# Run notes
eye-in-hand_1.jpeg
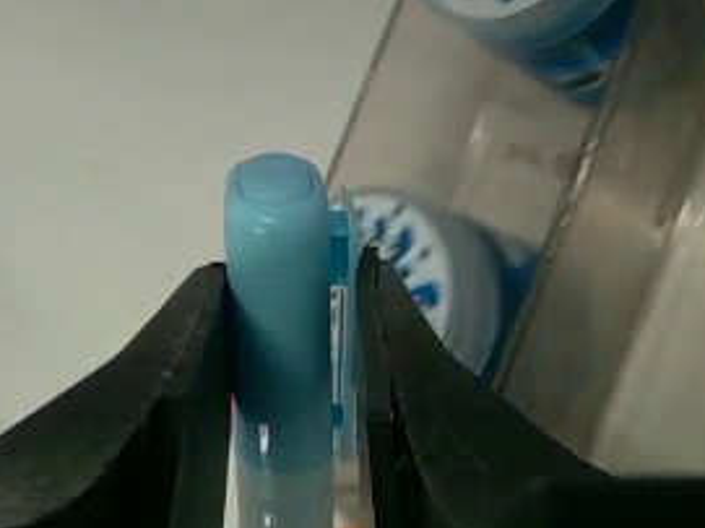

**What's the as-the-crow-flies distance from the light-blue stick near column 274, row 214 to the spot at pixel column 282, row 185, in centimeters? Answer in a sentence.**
That's roughly 0.5 centimeters.

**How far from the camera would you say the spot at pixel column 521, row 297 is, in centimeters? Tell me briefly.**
Depth: 25.6 centimeters.

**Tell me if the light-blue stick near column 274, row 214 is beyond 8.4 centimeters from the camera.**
Yes

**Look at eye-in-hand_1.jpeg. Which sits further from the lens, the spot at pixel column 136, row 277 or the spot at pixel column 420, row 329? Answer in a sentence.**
The spot at pixel column 136, row 277 is the farther one.

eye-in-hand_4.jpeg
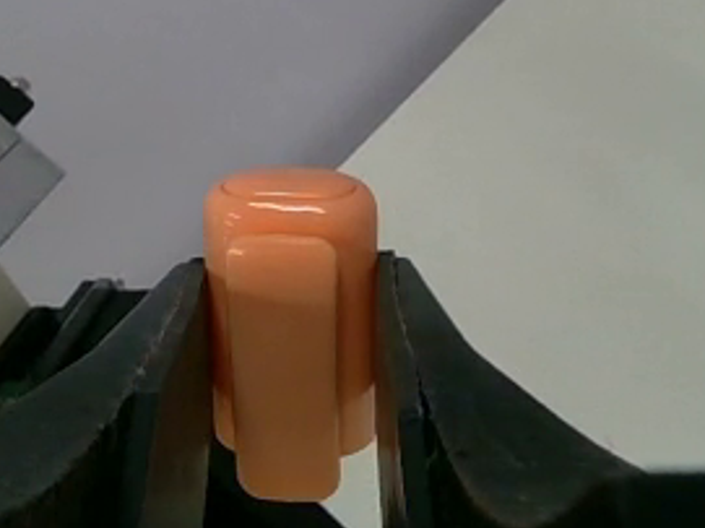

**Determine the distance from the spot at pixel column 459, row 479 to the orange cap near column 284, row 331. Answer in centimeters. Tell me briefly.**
Roughly 6.2 centimeters.

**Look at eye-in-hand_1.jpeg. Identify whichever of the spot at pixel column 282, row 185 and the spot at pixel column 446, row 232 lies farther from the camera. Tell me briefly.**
The spot at pixel column 446, row 232, I'd say.

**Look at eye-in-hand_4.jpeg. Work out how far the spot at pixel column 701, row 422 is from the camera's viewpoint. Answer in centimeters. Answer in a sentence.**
I'd say 43.5 centimeters.

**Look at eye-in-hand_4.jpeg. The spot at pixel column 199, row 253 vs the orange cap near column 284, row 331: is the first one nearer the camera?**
No

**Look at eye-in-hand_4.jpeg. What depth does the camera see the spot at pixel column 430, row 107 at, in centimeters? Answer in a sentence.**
The camera is 63.5 centimeters from the spot at pixel column 430, row 107.

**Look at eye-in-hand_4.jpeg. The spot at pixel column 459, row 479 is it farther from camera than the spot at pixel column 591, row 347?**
No

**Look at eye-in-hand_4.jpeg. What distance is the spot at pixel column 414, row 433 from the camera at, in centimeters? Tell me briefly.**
Somewhere near 8.7 centimeters.

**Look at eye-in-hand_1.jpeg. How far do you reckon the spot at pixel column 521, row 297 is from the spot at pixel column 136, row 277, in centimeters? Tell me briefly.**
Around 22.1 centimeters, point to point.

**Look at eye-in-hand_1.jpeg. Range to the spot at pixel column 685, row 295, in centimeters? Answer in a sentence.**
Its depth is about 28.5 centimeters.

